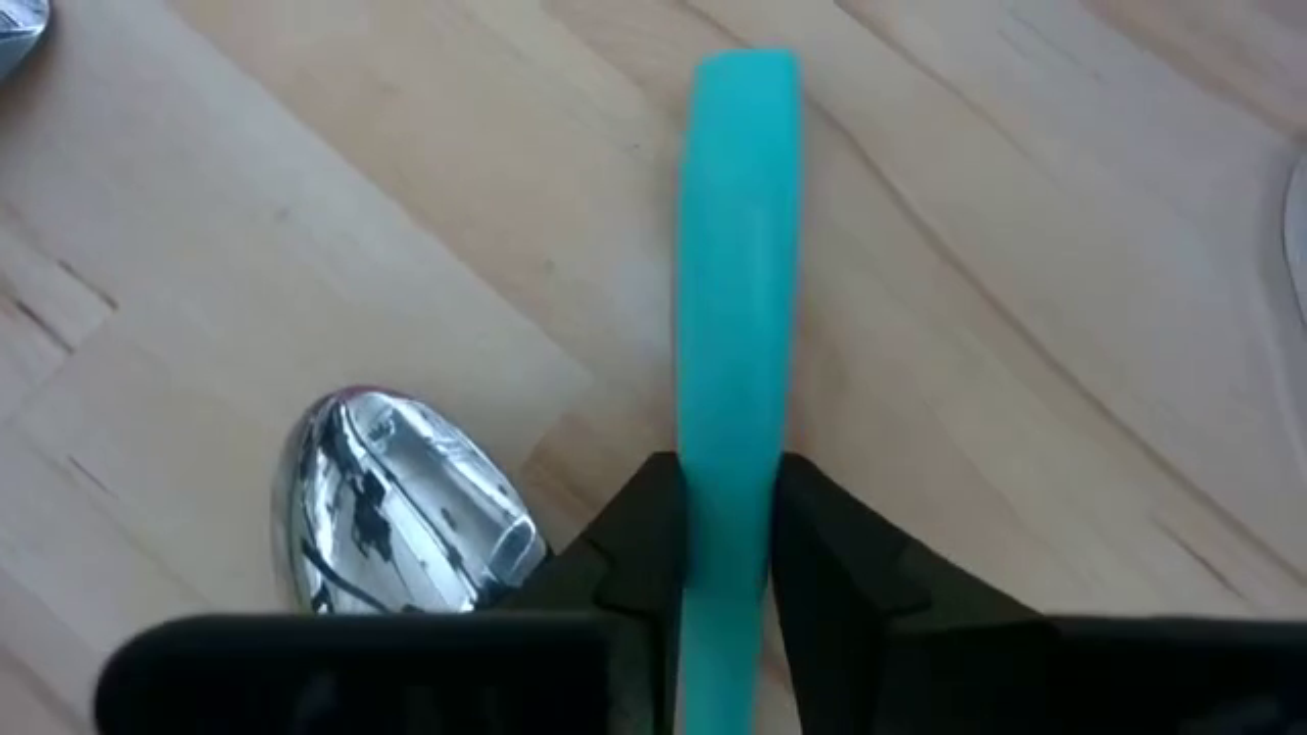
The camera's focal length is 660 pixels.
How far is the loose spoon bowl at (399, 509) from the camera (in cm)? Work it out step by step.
Real size ≈ 3.8 cm
Opposite edges: (272, 501), (521, 501)
Apparent size = 521 - 272 = 249 px
Distance from the camera = focal length × real size / apparent size = 660 × 3.8 / 249 = 10.1 cm
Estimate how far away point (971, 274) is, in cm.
10.6
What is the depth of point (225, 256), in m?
0.104
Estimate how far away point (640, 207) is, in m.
0.106
